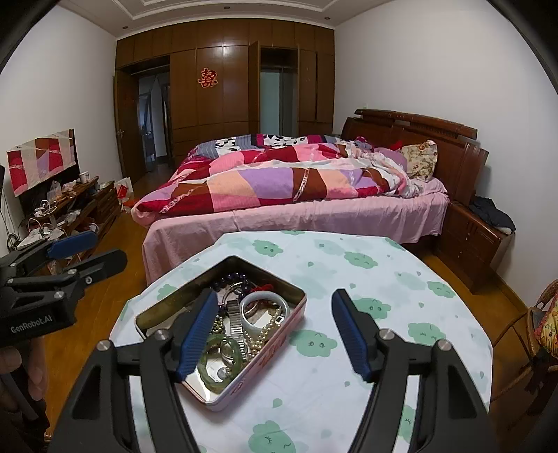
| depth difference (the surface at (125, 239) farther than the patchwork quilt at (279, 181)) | 597 millimetres. |
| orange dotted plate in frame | Nope. |
